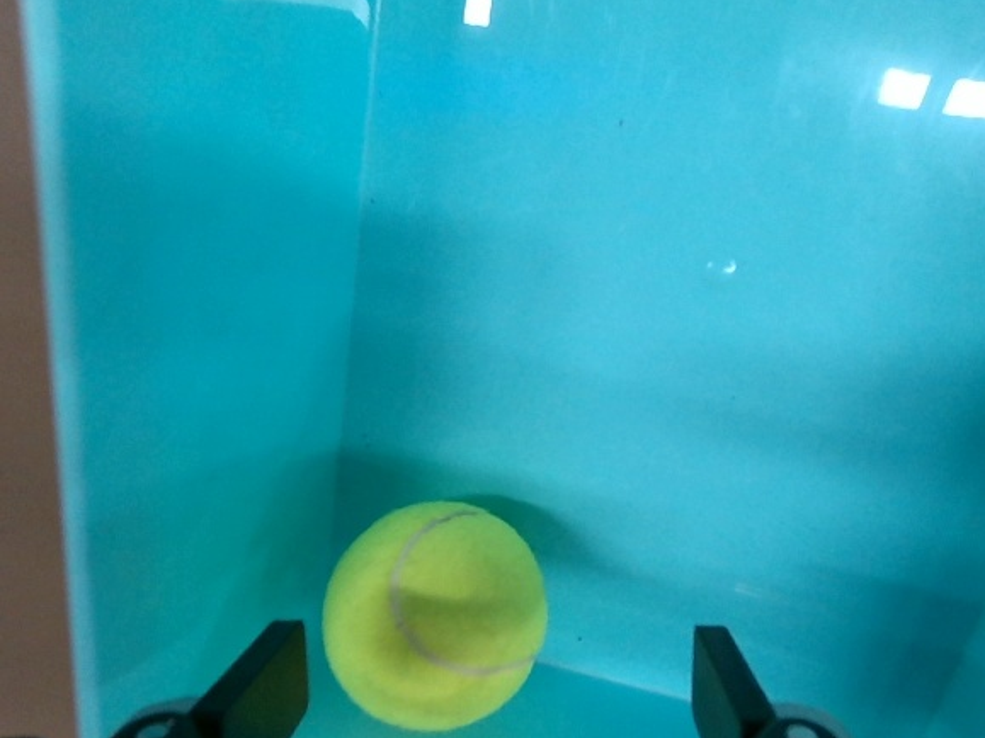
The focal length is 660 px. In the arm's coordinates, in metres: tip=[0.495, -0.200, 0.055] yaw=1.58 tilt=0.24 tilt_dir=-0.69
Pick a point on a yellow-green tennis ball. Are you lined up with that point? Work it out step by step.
Yellow-green tennis ball: pixel (438, 614)
Where the gripper would land: (518, 600)
Error right in the image ≈ -0.020 m
Error up in the image ≈ 0.001 m
Image right, in the arm's axes = (cos(yaw), sin(yaw)) = (cos(1.58), sin(1.58)) = (-0.009, 1.000)
Image up, in the arm's axes = (-sin(yaw), cos(yaw)) = (-1.000, -0.009)
Move = error right × image right + error up × image up = -0.020 × (-0.009, 1.000) + 0.001 × (-1.000, -0.009) = (-0.001, -0.020) m
Goal = tip + move = (0.495, -0.200) + (-0.001, -0.020) = (0.494, -0.220) m
Distance to move = √((-0.001)² + (-0.020)²) = 0.02002 m
Lined up (within 0.02 m)? 0.02002 ≥ 0.02, so no
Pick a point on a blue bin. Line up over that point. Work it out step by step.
Blue bin: pixel (681, 330)
Where the gripper would land: (518, 600)
Error right in the image ≈ 0.042 m
Error up in the image ≈ 0.068 m
Image right, in the arm's axes = (cos(yaw), sin(yaw)) = (cos(1.58), sin(1.58)) = (-0.009, 1.000)
Image up, in the arm's axes = (-sin(yaw), cos(yaw)) = (-1.000, -0.009)
Move = error right × image right + error up × image up = 0.042 × (-0.009, 1.000) + 0.068 × (-1.000, -0.009) = (-0.068, 0.041) m
Goal = tip + move = (0.495, -0.200) + (-0.068, 0.041) = (0.427, -0.159) m
Distance to move = √((-0.068)² + 0.041²) = 0.079 m
Lined up already (within 0.02 m)? 0.079 ≥ 0.02, so no
